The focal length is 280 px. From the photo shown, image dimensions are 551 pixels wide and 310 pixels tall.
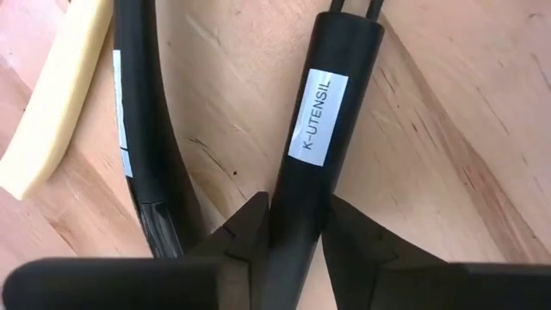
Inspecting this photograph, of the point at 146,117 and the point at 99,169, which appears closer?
the point at 146,117

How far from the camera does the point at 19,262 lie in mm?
164

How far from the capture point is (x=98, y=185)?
131 mm

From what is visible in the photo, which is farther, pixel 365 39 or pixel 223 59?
pixel 223 59

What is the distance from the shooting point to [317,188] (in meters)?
0.088

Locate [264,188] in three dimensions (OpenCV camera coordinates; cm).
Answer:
(-0.3, 1.3, 11.1)

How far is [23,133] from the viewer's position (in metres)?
0.118

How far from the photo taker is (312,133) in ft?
0.272

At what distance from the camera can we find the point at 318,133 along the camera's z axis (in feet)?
0.271

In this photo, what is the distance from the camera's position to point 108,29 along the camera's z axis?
0.339 feet

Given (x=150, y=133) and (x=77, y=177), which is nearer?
(x=150, y=133)

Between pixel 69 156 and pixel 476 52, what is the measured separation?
0.544 feet

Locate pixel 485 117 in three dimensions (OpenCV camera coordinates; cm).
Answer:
(6.6, -1.2, 8.6)

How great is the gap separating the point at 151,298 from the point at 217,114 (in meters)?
0.079

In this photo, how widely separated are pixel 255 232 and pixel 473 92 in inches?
3.07

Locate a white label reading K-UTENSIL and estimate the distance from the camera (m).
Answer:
(323, 115), 0.081 m

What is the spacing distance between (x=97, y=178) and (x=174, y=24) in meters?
0.080

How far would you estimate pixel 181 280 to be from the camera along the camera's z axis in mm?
34
